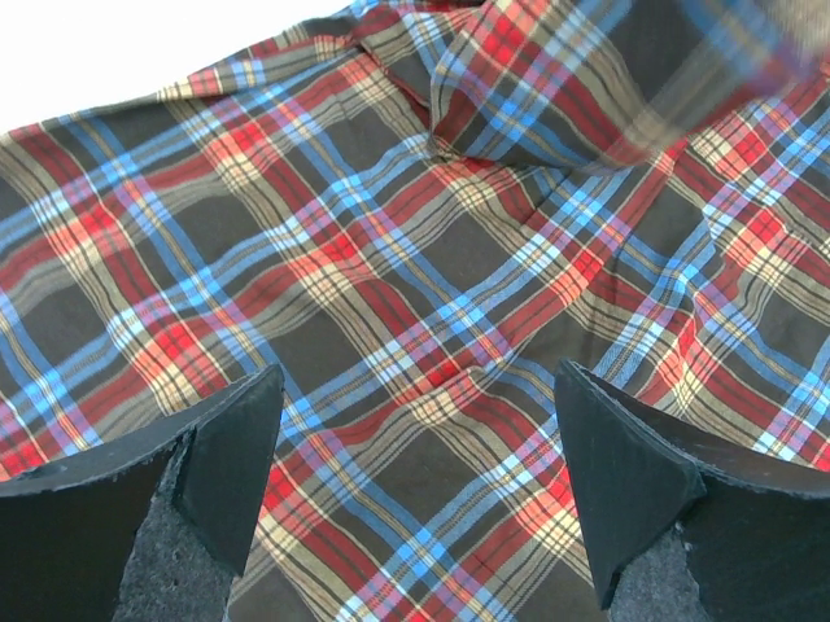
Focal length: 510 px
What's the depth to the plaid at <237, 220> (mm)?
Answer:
344 millimetres.
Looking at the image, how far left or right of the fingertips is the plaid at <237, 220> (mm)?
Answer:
It's 123 millimetres left.
